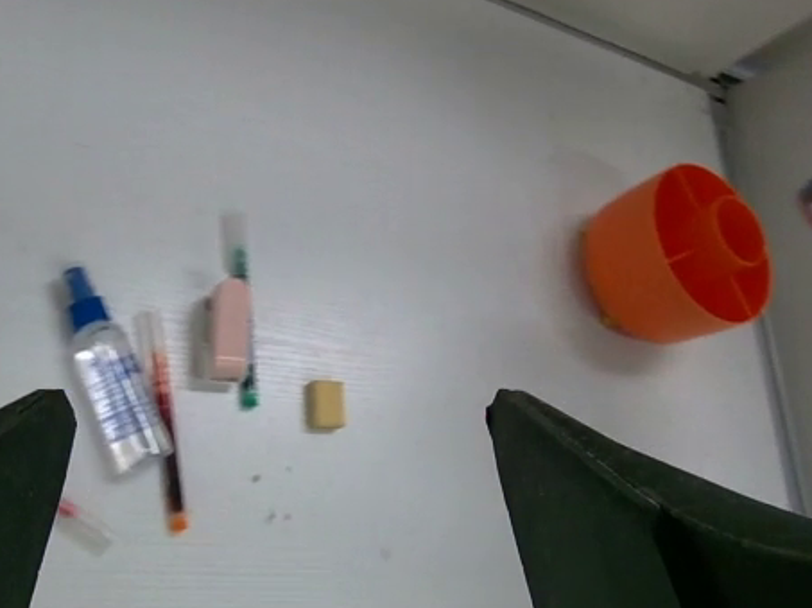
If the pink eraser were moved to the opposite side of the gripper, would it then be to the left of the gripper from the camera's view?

no

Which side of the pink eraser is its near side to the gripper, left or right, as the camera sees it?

right

